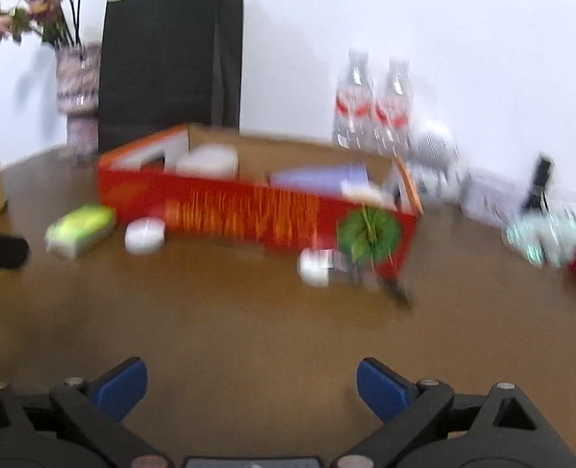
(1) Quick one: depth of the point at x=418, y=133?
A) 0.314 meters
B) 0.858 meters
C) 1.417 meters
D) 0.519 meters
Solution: D) 0.519 meters
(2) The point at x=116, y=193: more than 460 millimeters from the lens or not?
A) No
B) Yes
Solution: A) No
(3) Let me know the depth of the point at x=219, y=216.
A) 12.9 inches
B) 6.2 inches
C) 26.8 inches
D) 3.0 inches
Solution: A) 12.9 inches
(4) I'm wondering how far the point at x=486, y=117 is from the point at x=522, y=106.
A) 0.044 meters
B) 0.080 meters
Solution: B) 0.080 meters
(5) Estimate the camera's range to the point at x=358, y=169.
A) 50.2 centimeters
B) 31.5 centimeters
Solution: A) 50.2 centimeters
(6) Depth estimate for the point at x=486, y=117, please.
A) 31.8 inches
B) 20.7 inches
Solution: B) 20.7 inches
